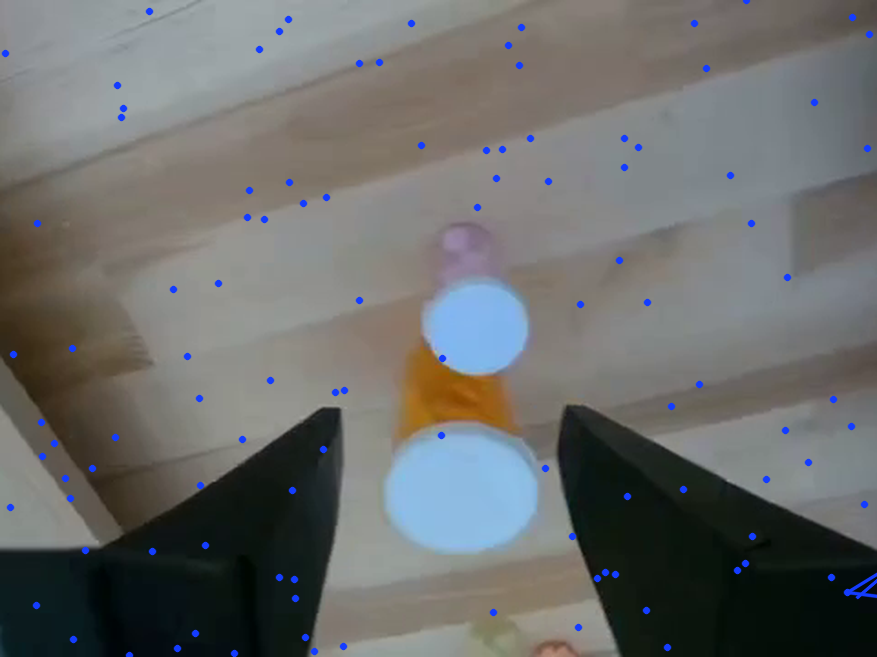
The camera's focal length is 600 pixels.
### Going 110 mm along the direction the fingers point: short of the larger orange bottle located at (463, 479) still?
no

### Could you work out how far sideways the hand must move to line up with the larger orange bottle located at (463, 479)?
9 mm right

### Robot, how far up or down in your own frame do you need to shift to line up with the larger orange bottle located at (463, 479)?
42 mm down

